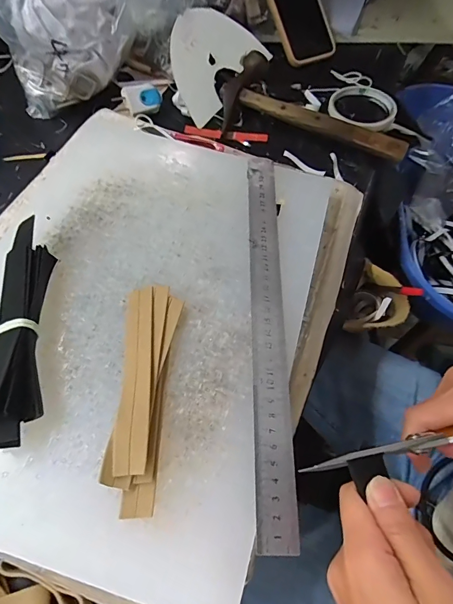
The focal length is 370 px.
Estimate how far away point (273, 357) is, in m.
0.288
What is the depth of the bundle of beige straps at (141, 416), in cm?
24.9
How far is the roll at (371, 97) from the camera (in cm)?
48.8
